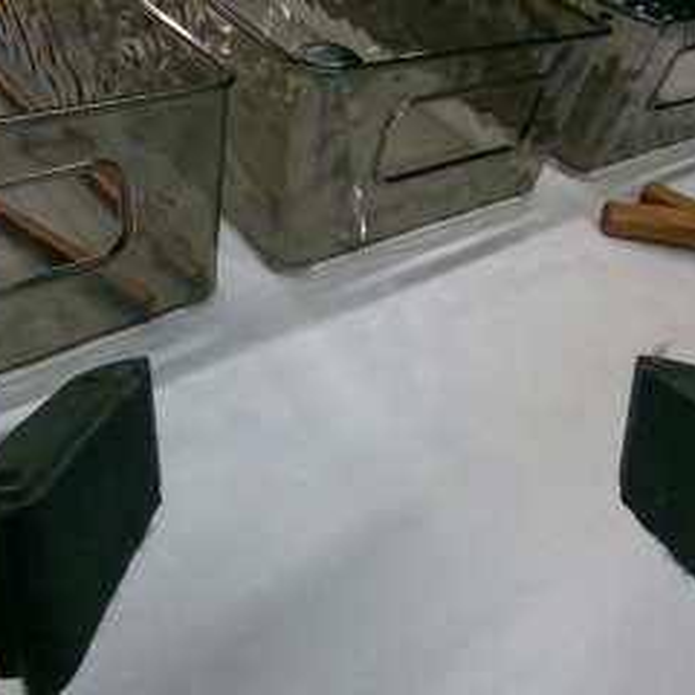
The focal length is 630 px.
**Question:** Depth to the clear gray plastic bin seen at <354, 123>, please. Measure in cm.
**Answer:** 19.5

